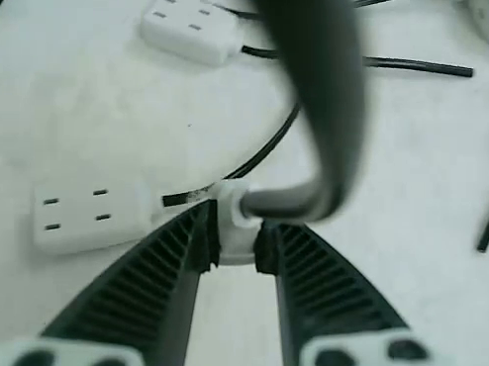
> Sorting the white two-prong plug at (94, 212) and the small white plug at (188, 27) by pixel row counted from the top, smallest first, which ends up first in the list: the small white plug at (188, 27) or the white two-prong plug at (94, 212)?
The small white plug.
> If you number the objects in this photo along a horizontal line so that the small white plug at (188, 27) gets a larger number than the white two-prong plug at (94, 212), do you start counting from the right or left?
Left.
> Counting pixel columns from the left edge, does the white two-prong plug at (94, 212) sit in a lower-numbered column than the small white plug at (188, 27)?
Yes.
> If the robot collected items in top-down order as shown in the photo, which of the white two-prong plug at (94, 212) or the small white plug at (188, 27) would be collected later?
The white two-prong plug.
